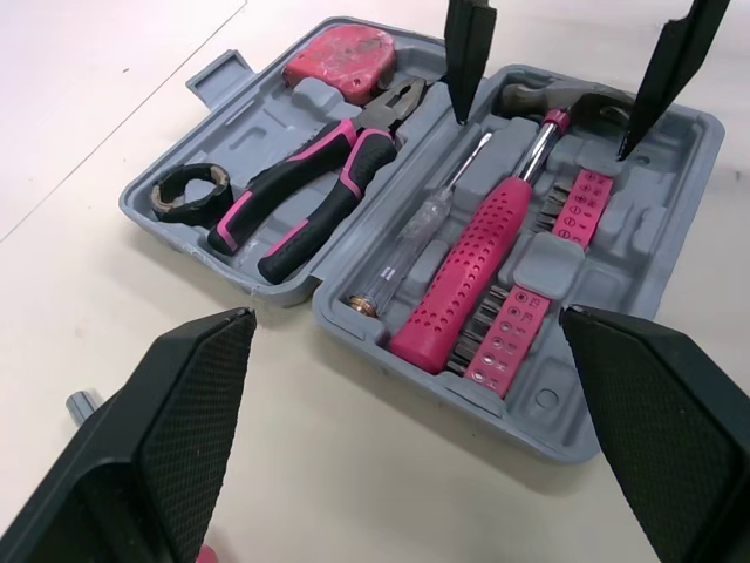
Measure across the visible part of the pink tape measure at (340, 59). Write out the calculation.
Actual size ≈ 6.0 cm
Edge pixels: (302, 49), (391, 73)
Apparent size = √((391 - 302)² + (73 - 49)²) = 92 px
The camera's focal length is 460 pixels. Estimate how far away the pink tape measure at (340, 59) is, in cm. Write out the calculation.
Distance from the camera = focal length · actual size / apparent size = 460 · 6.0 / 92 = 30.0 cm
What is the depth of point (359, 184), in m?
0.230
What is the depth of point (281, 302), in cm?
21.5
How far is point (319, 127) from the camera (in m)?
0.277
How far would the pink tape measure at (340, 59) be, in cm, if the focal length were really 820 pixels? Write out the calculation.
Distance from the camera = focal length · actual size / apparent size = 820 · 6.0 / 92 = 53.5 cm
